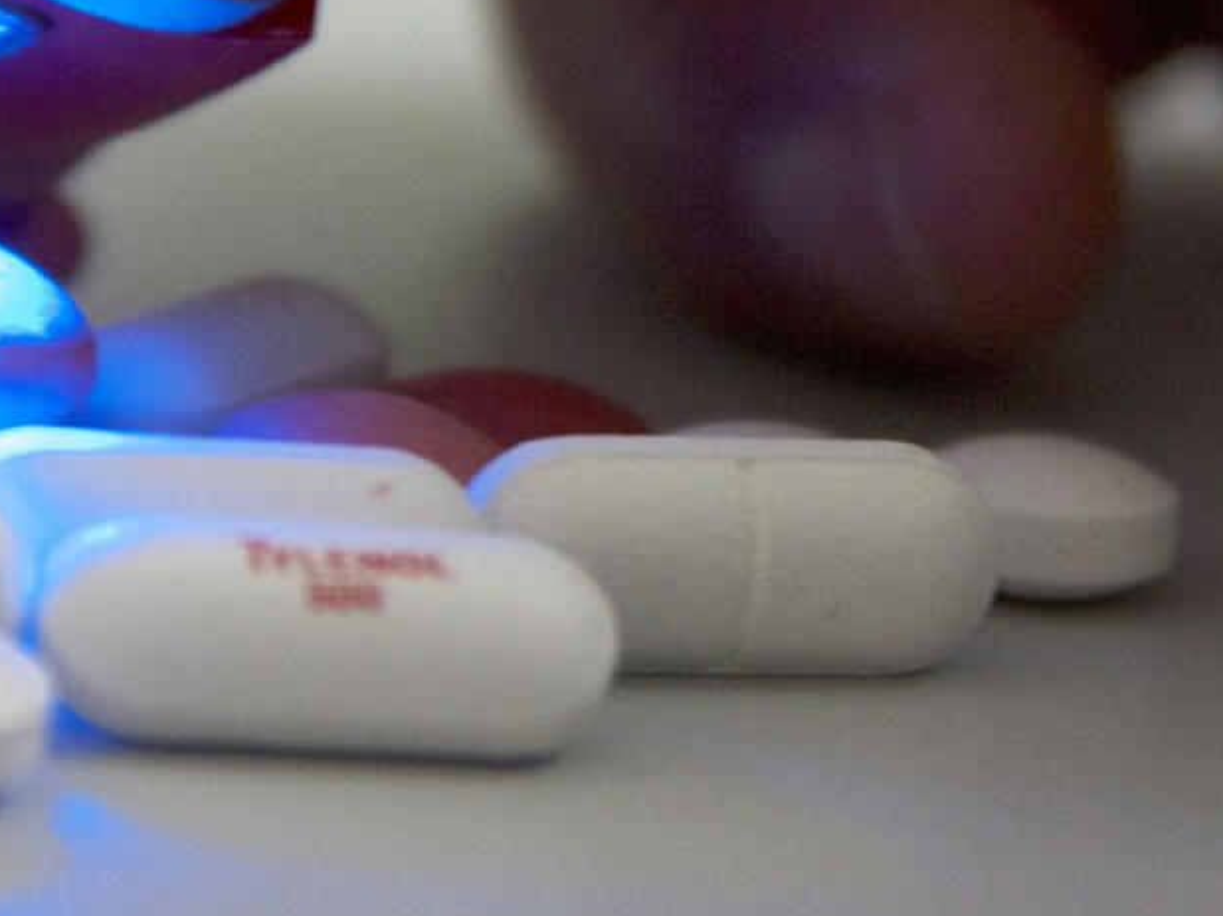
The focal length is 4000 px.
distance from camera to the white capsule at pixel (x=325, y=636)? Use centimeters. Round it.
12cm

